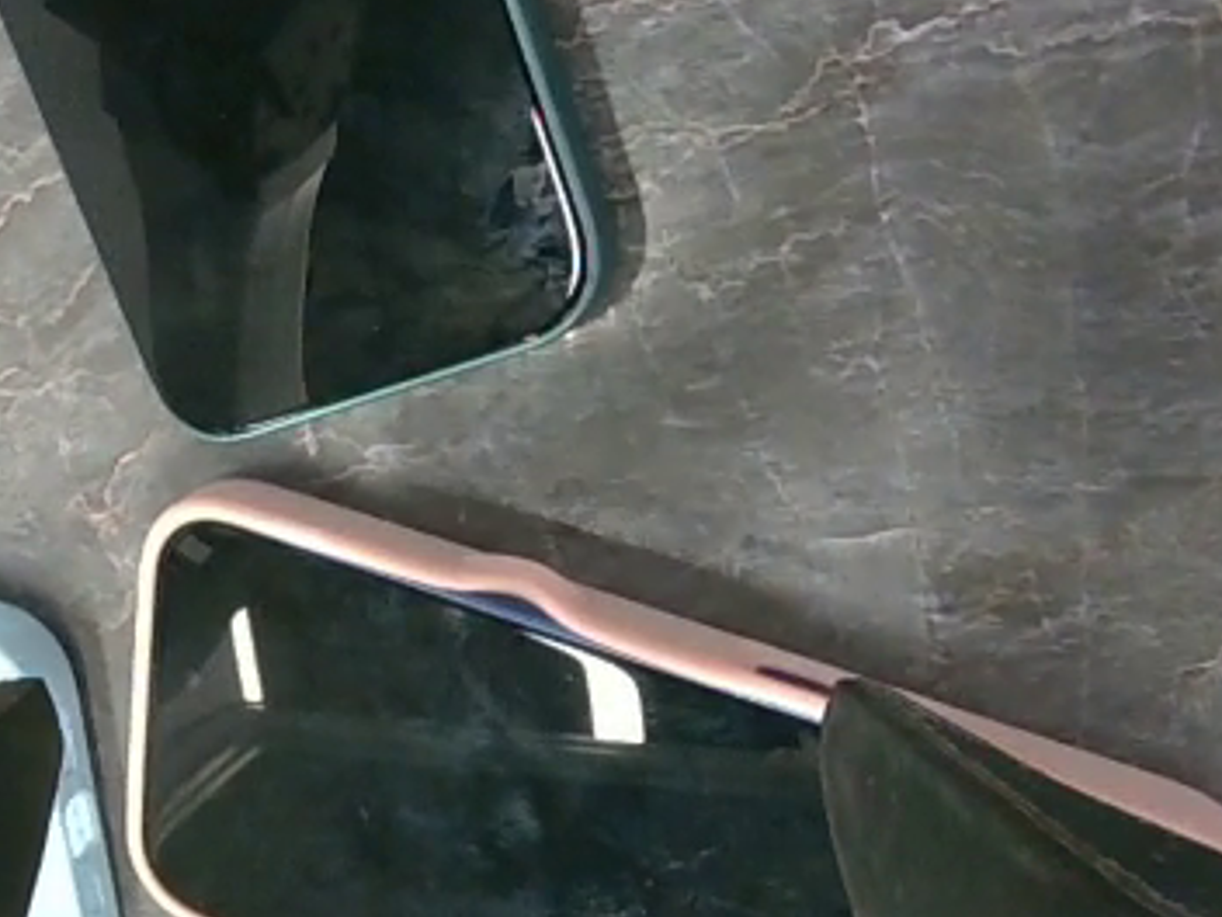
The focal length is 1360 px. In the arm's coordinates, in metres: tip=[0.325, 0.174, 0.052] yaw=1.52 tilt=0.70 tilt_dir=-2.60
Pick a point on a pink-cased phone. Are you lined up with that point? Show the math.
Pink-cased phone: at (744, 668)
Where the gripper would land if lowered straight down: (534, 625)
Gap right in the picture ≈ 0.026 m
Gap up in the picture ≈ -0.002 m
Picture right, in the arm's axes = (cos(yaw), sin(yaw)) = (cos(1.52), sin(1.52)) = (0.051, 0.999)
Picture up, in the arm's axes = (-sin(yaw), cos(yaw)) = (-0.999, 0.051)
Move = gap right × picture right + gap up × picture up = 0.026 × (0.051, 0.999) + (-0.002) × (-0.999, 0.051) = (0.003, 0.026) m
Goal = tip + move = (0.325, 0.174) + (0.003, 0.026) = (0.328, 0.200) m
Length of the move = √(0.003² + 0.026²) = 0.026 m
Lined up (within 0.02 m)? 0.026 ≥ 0.02, so no
